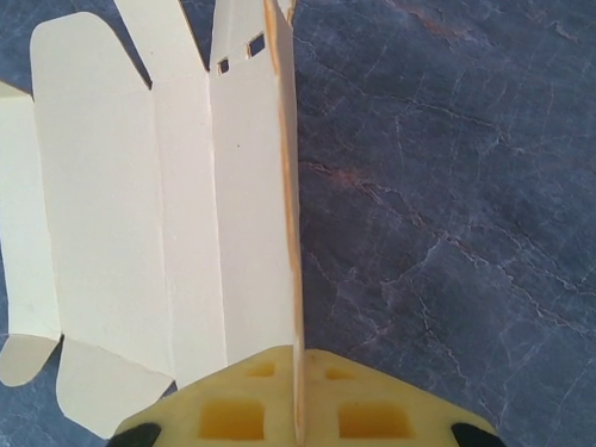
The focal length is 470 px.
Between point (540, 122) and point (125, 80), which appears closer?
point (125, 80)

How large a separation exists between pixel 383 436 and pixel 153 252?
0.174 metres

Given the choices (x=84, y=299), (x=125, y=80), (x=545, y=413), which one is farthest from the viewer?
(x=84, y=299)

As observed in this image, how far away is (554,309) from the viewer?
23.6 cm

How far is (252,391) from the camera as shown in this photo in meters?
0.076

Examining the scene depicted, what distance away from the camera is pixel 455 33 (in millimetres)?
254

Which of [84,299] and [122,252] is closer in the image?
[122,252]

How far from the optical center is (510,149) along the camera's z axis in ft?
0.802

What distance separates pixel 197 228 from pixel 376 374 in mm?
134

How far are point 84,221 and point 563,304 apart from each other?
25.4 cm

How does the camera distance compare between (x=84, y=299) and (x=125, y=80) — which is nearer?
(x=125, y=80)

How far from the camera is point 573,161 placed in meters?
0.238

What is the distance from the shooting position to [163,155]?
0.672ft

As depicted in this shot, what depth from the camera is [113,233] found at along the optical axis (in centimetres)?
24.2

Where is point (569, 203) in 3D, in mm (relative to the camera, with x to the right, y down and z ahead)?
(140, -11, 237)

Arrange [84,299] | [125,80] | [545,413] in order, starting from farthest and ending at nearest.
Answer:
[84,299] → [545,413] → [125,80]

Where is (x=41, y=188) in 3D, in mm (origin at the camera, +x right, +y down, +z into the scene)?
(-148, -20, 267)

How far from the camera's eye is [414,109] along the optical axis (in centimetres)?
25.6

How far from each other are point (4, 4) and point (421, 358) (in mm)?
359

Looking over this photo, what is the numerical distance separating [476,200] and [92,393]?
0.232 meters

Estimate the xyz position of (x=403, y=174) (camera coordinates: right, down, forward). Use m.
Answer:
(0.058, -0.027, 0.255)

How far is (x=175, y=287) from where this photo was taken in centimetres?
21.5

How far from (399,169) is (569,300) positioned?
0.355 ft
